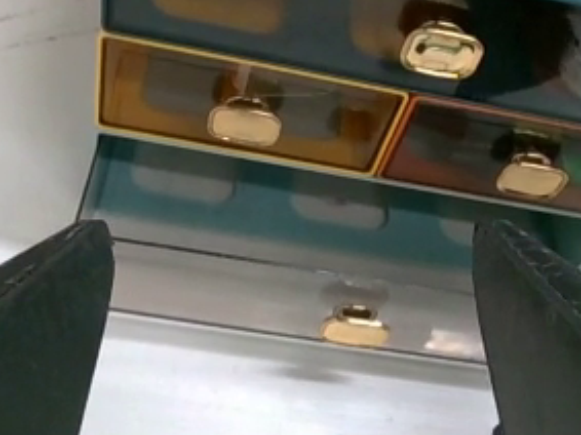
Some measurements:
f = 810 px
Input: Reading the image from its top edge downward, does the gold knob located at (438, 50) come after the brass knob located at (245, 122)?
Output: no
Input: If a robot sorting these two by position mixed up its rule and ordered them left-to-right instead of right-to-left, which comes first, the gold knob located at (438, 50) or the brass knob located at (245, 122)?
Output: the brass knob
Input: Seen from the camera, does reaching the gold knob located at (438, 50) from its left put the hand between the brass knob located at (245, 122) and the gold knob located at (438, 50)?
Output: yes
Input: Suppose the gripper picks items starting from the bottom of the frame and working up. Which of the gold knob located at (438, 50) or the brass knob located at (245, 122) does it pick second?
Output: the gold knob
